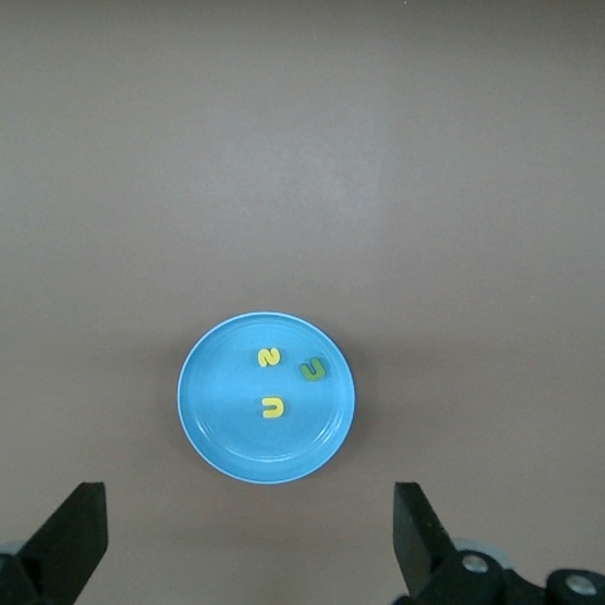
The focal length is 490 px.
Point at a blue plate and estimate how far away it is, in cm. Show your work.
Location: (266, 415)
Edge pixels: (178, 398), (354, 398)
Size in pixels = 354 - 178 = 176 px
Real size ≈ 19.7 cm
Distance = focal length * real size / size in pixels = 490 * 19.7 / 176 = 54.8 cm
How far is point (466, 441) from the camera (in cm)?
56.8
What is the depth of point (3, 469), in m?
0.588
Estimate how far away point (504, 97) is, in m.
0.521
